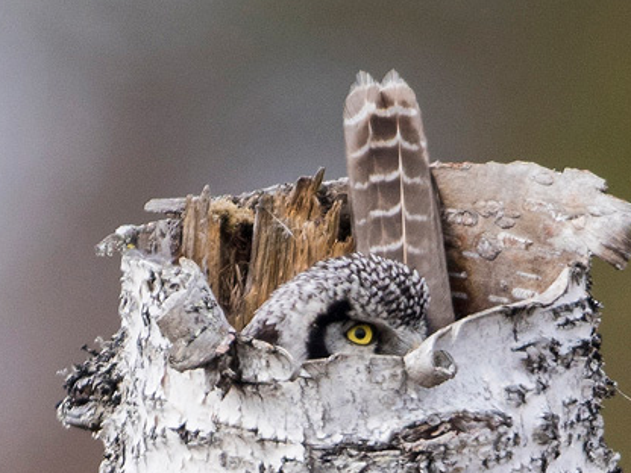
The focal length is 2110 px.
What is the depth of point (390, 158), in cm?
96.5
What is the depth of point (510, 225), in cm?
95.8
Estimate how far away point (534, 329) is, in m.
0.825
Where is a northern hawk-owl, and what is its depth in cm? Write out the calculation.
Pixel: (382, 241)
Endpoints: (342, 350), (411, 91)
Size in the image = sqrt((411 - 342)**2 + (350 - 91)**2) = 268 px
Real size ~ 12.0 cm
Distance = focal length * real size / size in the image = 2110 * 12.0 / 268 = 94.5 cm
